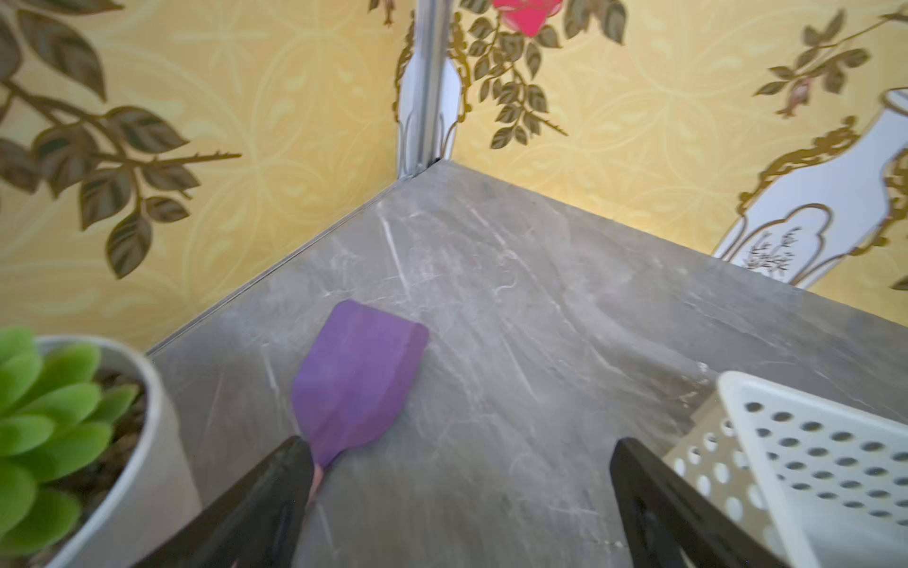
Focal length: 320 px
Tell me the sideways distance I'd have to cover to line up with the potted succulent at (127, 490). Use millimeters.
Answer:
92 millimeters to the left
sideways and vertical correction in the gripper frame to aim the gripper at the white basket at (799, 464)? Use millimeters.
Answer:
206 millimeters to the right, 92 millimeters down
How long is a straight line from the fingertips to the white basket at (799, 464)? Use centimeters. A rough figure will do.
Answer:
23 centimeters
